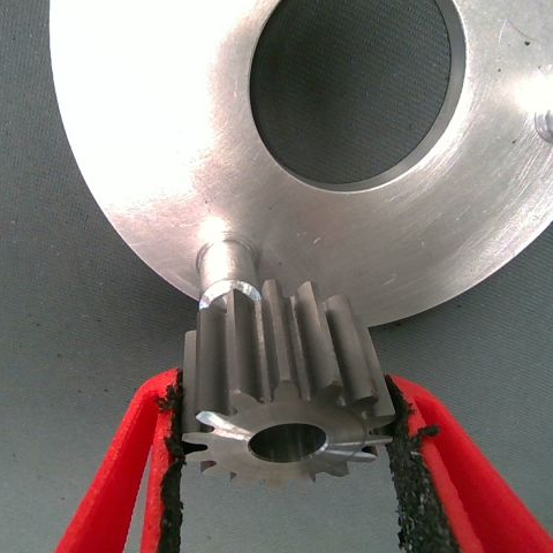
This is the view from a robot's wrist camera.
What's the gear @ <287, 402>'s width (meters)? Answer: about 0.038 m
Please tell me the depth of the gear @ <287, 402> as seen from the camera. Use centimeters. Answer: about 7.7 cm
